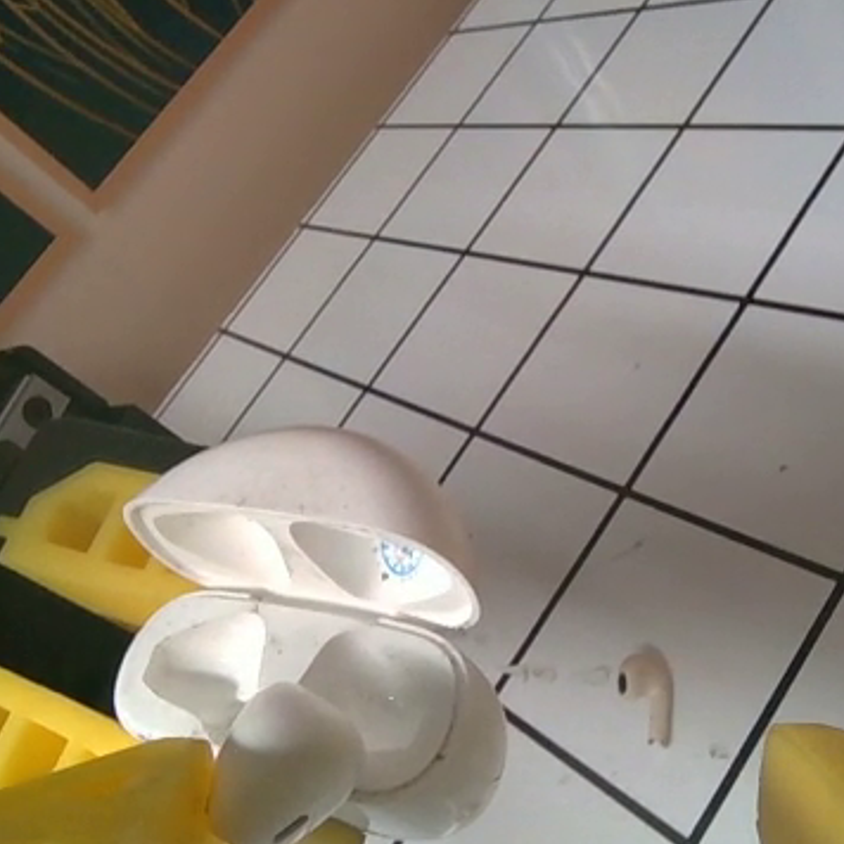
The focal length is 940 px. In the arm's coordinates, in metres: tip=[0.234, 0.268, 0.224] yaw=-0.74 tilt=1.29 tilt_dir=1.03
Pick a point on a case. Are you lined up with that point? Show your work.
Case: at (446, 740)
Going straight down, the gripper lands: below the picture
Gap right in the picture ~ -0.006 m
Gap up in the picture ~ 0.007 m
Picture right, in the arm's axes = (cos(yaw), sin(yaw)) = (cos(-0.74), sin(-0.74)) = (0.738, -0.674)
Picture up, in the arm's axes = (-sin(yaw), cos(yaw)) = (0.674, 0.738)
Move = gap right * picture right + gap up * picture up = -0.006 * (0.738, -0.674) + 0.007 * (0.674, 0.738) = (0.000, 0.009) m
New position = tip + move = (0.234, 0.268) + (0.000, 0.009) = (0.234, 0.277) m
Distance to move = sqrt(0.000**2 + 0.009**2) = 0.009 m
Lined up (within 0.02 m)? 0.009 < 0.02, so yes
